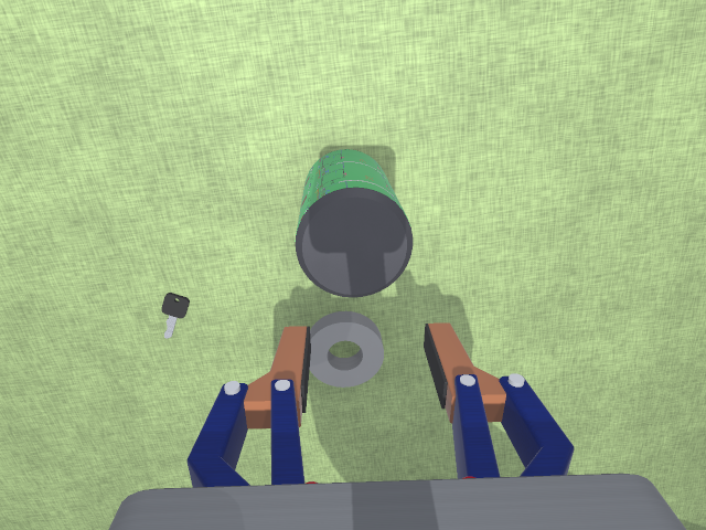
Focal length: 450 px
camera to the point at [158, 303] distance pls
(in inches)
15.4

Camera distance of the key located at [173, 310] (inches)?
15.4

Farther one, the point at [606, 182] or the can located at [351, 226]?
point at [606, 182]

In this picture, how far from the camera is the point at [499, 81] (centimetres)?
33.2

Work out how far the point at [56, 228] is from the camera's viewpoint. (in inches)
14.2

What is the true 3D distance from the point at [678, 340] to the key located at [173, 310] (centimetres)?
47.6

